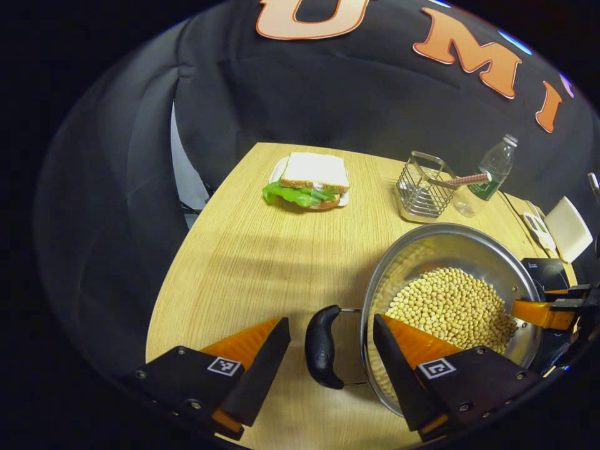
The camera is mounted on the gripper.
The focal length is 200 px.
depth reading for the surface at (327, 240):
30.2cm
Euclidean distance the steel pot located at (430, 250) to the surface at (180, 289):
34.4cm
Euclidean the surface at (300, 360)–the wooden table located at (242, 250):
18.9cm
